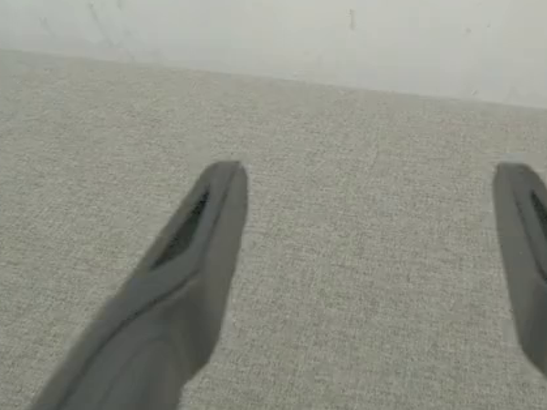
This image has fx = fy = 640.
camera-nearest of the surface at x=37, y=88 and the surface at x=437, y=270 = the surface at x=437, y=270
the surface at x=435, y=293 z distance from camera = 0.286 meters
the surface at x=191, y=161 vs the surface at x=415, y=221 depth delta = 0.052 meters
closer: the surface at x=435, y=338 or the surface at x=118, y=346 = the surface at x=118, y=346
